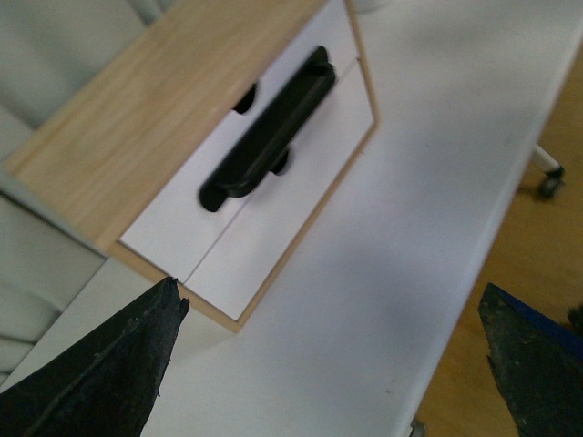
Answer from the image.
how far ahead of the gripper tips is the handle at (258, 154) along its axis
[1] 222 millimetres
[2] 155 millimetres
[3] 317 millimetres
[1] 222 millimetres

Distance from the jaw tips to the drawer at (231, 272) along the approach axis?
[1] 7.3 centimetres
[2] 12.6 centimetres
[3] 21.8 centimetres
[3] 21.8 centimetres

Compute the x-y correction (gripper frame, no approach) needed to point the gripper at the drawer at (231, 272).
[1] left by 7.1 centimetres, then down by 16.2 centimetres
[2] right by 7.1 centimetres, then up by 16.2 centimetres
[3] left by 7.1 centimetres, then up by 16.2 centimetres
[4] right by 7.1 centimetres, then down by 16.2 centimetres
[1] left by 7.1 centimetres, then down by 16.2 centimetres

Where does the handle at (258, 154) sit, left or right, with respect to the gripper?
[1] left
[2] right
[1] left

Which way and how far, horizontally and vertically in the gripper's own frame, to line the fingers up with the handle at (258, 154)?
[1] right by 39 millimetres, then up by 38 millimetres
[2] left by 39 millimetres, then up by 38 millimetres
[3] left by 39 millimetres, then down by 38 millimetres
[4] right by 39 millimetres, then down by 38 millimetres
[3] left by 39 millimetres, then down by 38 millimetres

